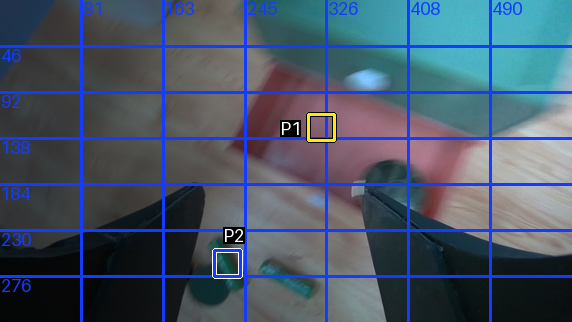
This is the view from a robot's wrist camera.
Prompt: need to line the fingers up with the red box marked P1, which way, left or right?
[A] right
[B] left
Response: A

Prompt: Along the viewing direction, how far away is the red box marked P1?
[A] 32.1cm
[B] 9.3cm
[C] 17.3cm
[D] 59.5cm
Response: A

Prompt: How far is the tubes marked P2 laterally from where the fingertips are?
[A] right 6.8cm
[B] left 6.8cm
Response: B

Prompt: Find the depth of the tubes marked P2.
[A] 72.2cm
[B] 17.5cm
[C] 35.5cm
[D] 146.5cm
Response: C

